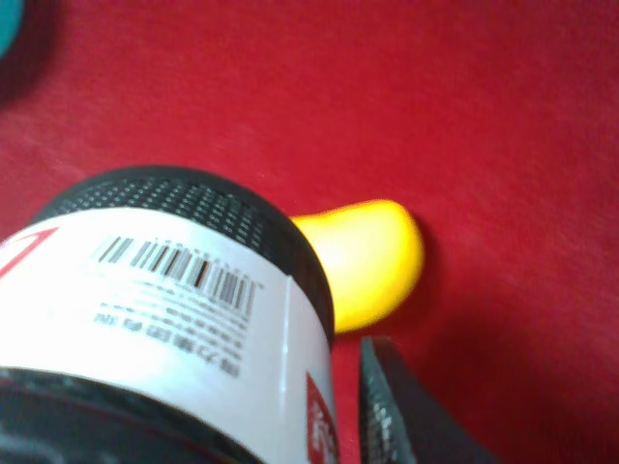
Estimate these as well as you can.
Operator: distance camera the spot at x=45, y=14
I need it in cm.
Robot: It's 34.0 cm away.
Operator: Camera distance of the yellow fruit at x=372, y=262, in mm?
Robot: Close to 277 mm.
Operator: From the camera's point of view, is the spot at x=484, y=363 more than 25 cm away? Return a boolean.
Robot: True
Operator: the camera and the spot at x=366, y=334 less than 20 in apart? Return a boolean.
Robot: True
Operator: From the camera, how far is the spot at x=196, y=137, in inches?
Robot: Estimated at 13.1 in.
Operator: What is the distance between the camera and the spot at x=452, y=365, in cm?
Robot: The camera is 32.4 cm from the spot at x=452, y=365.
